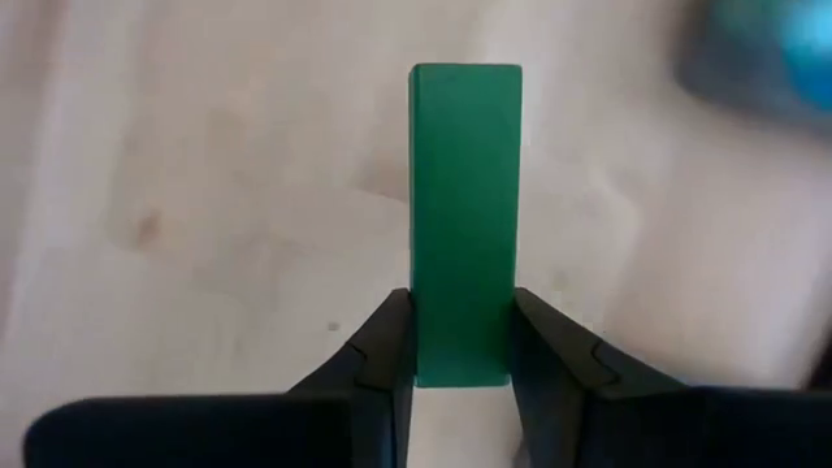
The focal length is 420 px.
[request] Can you estimate how wide the green bar-shaped block at pixel column 466, row 96 actually is?
[reply] 2.3 cm
[request] Please estimate the real-world length of the green bar-shaped block at pixel column 466, row 96, taking its longest visible dimension.
[reply] 7.1 cm
[request] Range to the green bar-shaped block at pixel column 466, row 96?
[reply] 8.8 cm
